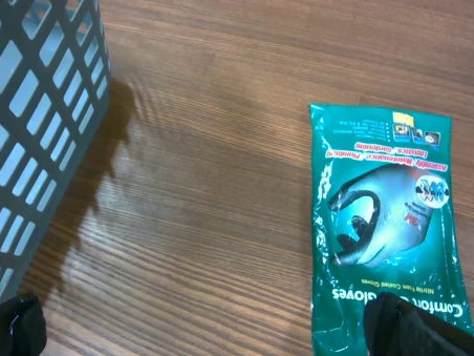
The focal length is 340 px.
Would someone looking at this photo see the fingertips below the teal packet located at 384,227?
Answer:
Yes
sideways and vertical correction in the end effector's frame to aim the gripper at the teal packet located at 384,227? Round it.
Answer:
15 cm to the right and 9 cm down
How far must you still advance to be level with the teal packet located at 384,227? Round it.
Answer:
Roughly 18 cm
